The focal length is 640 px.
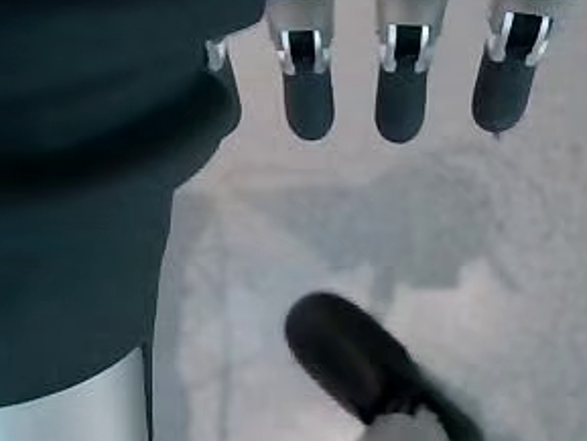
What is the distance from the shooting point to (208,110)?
0.082 m

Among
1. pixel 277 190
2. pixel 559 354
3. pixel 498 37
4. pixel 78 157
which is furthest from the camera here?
pixel 277 190

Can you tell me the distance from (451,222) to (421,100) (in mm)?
340

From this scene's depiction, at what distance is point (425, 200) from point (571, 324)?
6.15 inches

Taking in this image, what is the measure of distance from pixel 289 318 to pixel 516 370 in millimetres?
194

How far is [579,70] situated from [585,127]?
4.7cm

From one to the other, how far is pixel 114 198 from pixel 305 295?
48.3 cm

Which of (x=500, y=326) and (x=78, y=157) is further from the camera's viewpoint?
(x=500, y=326)

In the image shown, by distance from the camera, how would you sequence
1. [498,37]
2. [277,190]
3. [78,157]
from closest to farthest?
[78,157]
[498,37]
[277,190]

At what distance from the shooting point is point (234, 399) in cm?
55.7

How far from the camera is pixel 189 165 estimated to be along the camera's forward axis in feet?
0.267

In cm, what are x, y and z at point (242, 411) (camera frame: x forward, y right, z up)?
(55.4, -4.4, -16.7)

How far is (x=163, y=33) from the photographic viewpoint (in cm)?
6.9

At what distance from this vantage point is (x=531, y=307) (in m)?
0.512

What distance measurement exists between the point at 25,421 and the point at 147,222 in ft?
0.126

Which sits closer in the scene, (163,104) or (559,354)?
(163,104)

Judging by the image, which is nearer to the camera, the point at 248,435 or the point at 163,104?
the point at 163,104

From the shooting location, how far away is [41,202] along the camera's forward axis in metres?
0.069

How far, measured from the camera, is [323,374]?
511 millimetres

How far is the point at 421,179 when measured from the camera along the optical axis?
1.776ft

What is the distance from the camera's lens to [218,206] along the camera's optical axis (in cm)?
57.5

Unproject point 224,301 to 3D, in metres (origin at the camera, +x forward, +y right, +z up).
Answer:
(0.566, -0.060, -0.072)

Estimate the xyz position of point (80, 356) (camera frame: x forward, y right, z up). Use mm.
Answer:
(93, -30, -20)
